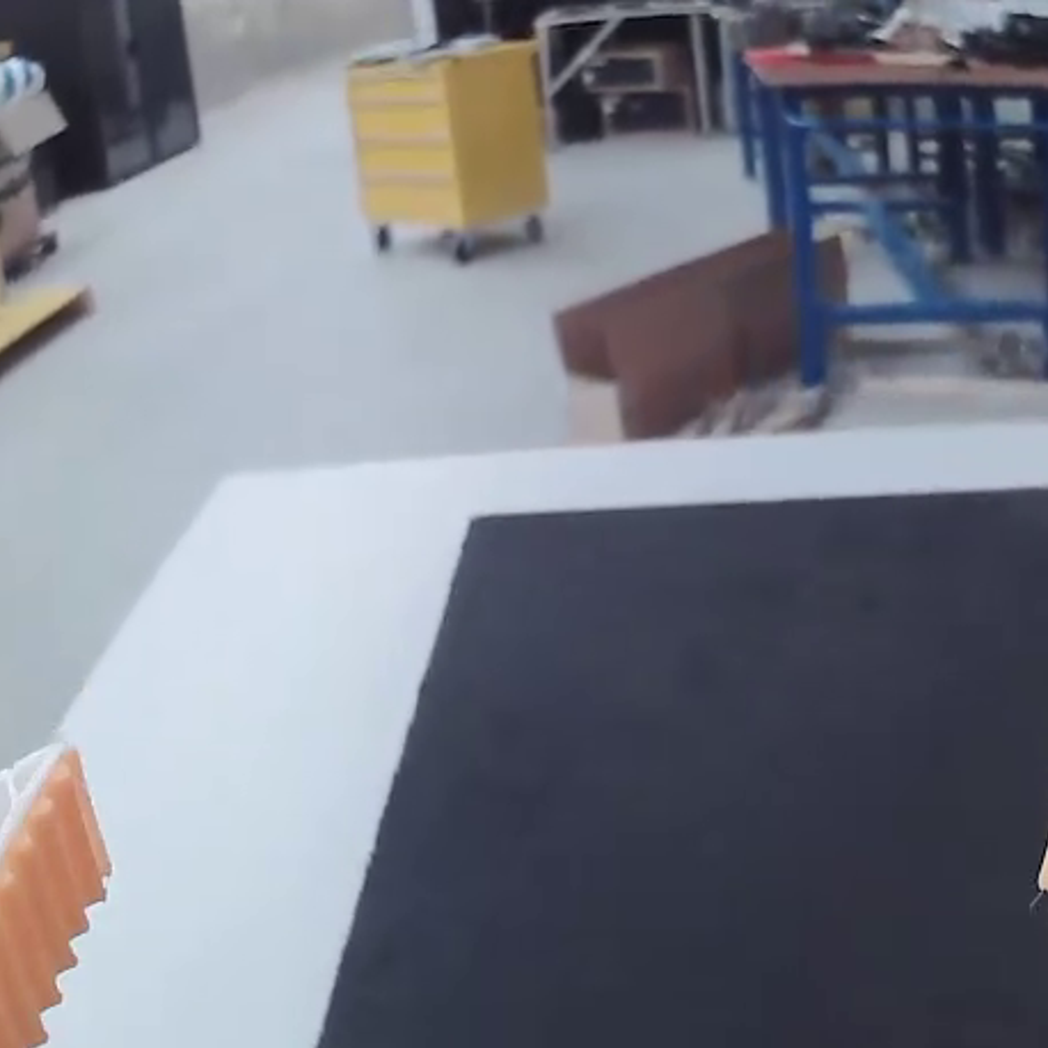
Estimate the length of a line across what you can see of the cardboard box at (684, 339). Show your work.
Physical size: about 37.5 cm
Opposite edges: (660, 272), (709, 407)
Size in the image = sqrt((709 - 660)^2 + (407 - 272)^2) = 144 px
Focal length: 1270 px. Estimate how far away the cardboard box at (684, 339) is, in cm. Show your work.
Distance = focal length * physical size / size in the image = 1270 * 37.5 / 144 = 330.7 cm
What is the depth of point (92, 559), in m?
2.885
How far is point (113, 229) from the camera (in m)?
6.784
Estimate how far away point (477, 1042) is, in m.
0.528
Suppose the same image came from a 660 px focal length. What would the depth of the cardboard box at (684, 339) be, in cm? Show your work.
Distance = focal length * physical size / size in the image = 660 * 37.5 / 144 = 171.9 cm
